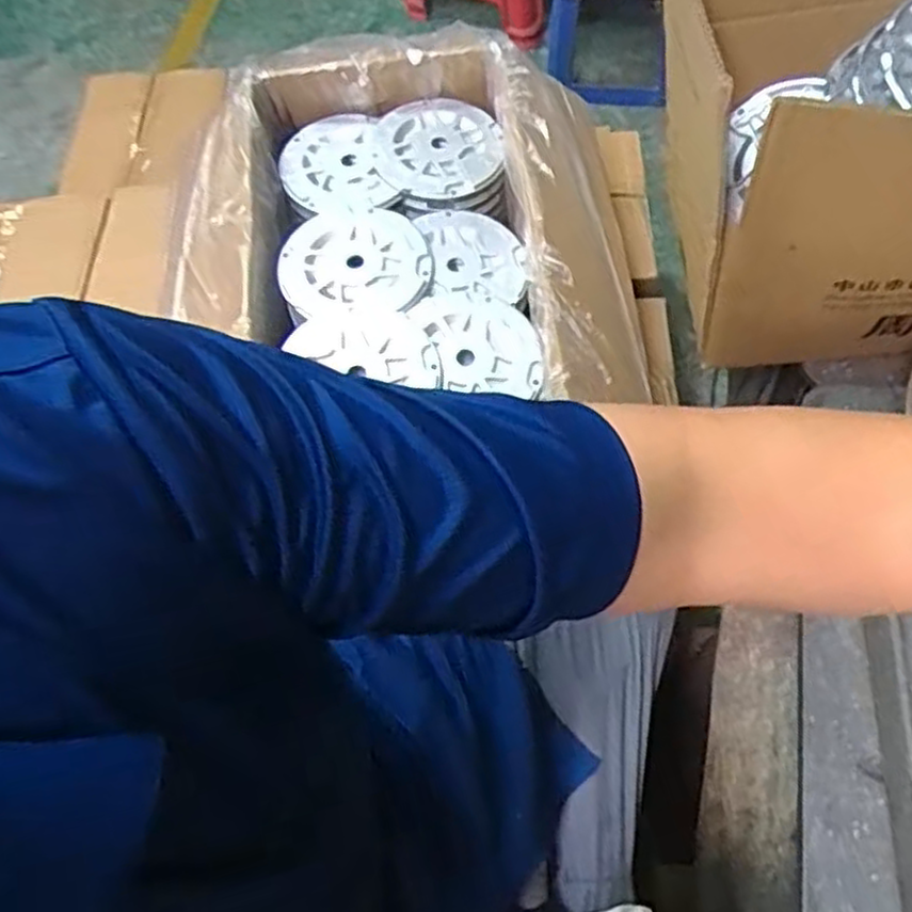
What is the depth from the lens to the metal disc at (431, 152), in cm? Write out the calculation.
Opposite edges: (375, 152), (504, 152)
Actual span parallel to the image plane ≈ 13.5 cm
Apparent span = 504 - 375 = 129 px
Focal length ≈ 810 px
Distance = focal length * actual span / apparent span = 810 * 13.5 / 129 = 84.8 cm
